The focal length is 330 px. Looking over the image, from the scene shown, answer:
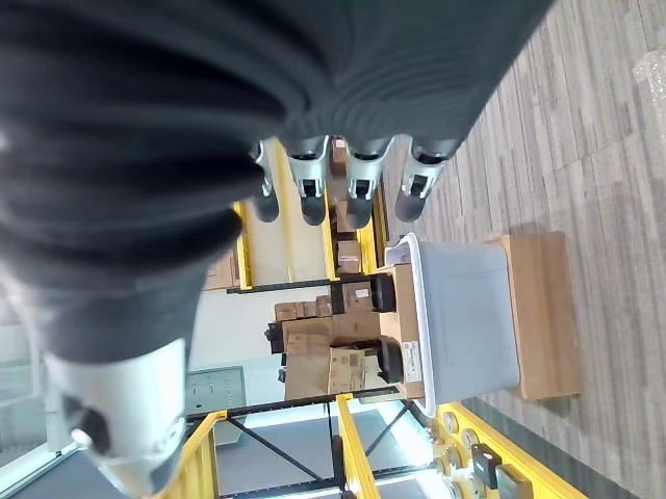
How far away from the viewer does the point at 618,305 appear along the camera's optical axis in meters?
0.917

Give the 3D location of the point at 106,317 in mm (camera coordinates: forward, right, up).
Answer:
(67, -42, -11)

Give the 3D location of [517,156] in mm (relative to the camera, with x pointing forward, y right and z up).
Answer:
(1299, 790, 427)

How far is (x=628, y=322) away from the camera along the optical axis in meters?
0.892

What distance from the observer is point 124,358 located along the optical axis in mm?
69

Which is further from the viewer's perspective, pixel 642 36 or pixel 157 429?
pixel 642 36

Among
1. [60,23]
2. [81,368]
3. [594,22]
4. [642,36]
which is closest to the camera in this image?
[60,23]

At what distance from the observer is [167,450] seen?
0.262 ft

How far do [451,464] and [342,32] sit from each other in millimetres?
1851

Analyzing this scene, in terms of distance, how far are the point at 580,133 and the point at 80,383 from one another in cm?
133.0

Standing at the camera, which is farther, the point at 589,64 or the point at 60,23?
the point at 589,64

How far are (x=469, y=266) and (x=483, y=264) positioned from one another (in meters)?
0.043

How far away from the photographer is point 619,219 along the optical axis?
89.6 cm

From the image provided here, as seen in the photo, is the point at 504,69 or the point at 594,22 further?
the point at 594,22

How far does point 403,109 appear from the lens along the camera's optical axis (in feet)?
0.283

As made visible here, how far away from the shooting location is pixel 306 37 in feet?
0.198

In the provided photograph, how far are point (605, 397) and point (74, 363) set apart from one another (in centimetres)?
133.6

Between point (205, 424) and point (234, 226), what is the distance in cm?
170.1

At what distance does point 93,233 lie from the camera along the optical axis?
63 millimetres

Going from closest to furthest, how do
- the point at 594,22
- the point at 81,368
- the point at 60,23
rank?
the point at 60,23
the point at 81,368
the point at 594,22

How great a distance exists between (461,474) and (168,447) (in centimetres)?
169.8

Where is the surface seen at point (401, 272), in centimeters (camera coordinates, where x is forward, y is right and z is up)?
(105.6, 27.2, -2.5)

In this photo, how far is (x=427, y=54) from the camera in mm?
68
